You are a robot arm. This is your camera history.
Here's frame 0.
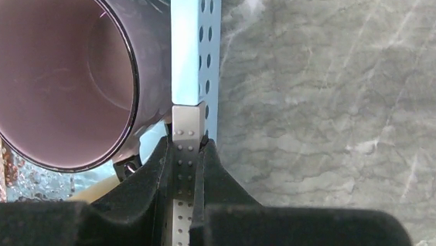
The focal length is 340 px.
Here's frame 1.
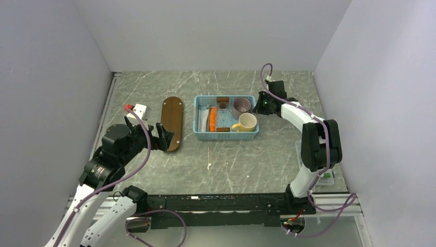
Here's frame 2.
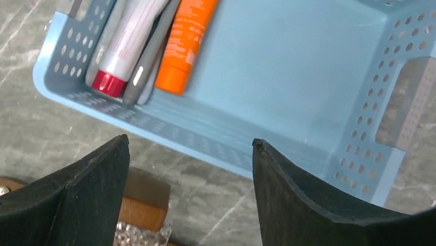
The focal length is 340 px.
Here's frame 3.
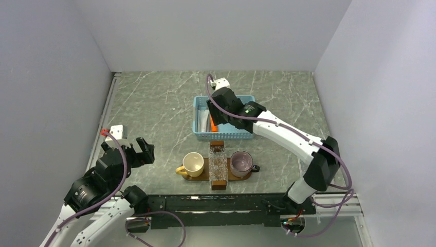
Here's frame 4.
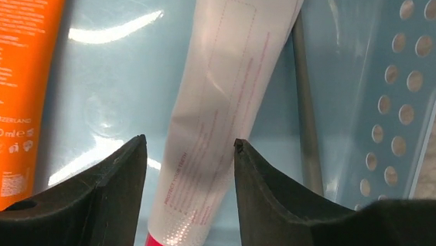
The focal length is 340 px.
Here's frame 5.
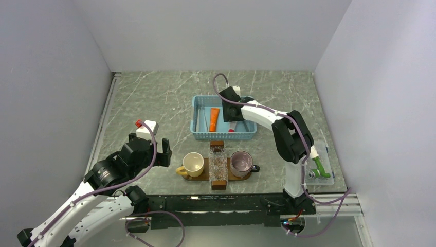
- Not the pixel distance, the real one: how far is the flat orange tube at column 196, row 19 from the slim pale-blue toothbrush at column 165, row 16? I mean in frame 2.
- 31 millimeters
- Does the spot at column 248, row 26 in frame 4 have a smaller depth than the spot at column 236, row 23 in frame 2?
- yes
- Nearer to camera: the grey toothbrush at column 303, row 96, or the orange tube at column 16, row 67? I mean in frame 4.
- the orange tube
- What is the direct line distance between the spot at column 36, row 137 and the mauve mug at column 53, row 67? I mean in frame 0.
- 41 millimeters
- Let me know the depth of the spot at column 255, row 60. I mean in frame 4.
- 118 millimeters
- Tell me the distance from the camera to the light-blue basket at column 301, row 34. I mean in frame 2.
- 345 millimeters
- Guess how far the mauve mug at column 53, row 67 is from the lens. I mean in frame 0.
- 174 millimeters
